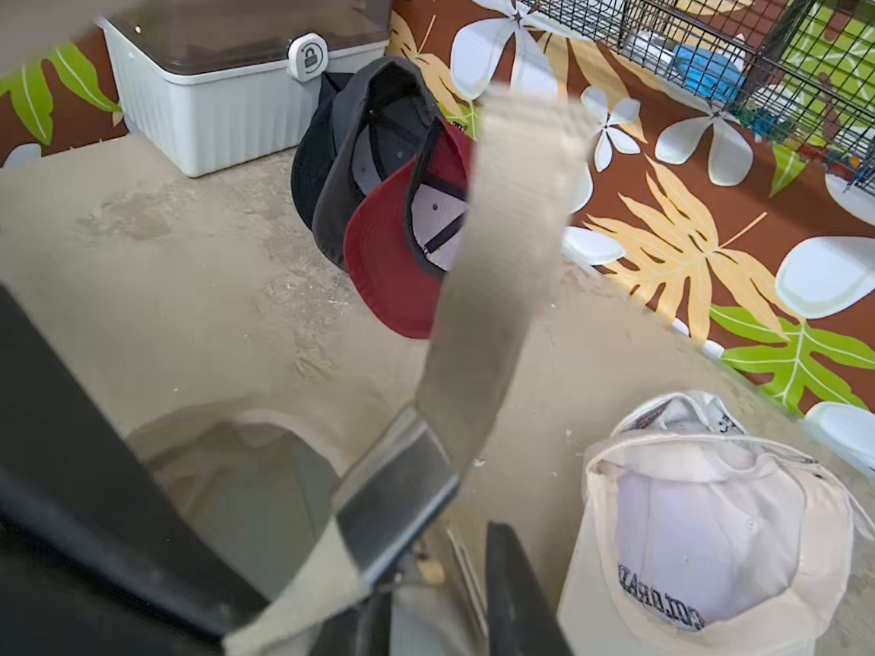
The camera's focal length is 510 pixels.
In the wrist view, how should the gripper be shifted to sit in line with the metal buckle at <395, 507>? Round it. Reply in plain English.
Answer:
The lateral and vertical move bringing the gripper in line with the metal buckle at <395, 507> is 0.01 m to the left and 0.02 m up.
